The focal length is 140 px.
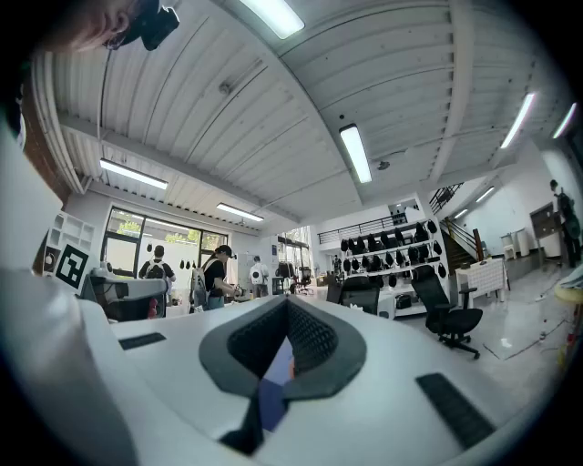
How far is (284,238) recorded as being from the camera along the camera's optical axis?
5.909m

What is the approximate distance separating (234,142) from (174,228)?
3.342 metres

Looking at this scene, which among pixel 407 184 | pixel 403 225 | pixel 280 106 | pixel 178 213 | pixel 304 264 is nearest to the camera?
pixel 280 106

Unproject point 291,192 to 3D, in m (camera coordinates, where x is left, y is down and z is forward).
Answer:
(-0.021, -0.825, 2.991)

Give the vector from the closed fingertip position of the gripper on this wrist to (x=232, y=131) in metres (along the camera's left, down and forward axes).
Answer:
(0.731, -1.319, 1.372)

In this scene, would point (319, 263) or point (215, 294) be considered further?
point (319, 263)

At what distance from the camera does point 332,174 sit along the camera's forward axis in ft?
8.007

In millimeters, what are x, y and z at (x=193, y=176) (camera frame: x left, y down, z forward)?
(1612, -896, 1942)

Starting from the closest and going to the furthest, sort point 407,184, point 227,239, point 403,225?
1. point 403,225
2. point 407,184
3. point 227,239

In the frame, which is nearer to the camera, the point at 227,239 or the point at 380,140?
the point at 380,140

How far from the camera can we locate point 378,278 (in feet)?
7.784

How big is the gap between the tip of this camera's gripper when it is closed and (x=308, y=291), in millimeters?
6187

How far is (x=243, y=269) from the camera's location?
13.109 ft

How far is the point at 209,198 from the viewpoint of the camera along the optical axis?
2.968 meters

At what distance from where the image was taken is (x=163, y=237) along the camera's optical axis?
3.102 m

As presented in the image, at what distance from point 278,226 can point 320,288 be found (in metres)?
3.727

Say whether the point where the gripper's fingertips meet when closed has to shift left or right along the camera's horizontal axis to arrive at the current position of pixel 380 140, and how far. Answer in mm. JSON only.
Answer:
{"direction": "right", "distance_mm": 1367}

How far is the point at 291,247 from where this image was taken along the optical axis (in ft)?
20.034

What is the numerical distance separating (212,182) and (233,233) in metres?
2.574

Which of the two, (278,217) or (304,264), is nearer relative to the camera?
(278,217)

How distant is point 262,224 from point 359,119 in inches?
159.56

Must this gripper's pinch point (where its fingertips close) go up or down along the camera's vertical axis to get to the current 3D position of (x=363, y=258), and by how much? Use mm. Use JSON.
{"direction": "down", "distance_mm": 544}

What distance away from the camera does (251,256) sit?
431.3 centimetres

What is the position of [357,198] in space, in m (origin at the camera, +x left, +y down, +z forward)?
(-1.607, -0.734, 3.050)

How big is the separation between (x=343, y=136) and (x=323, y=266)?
6791 millimetres

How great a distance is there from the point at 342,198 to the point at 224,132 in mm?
2895

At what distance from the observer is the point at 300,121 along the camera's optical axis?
56.64 inches
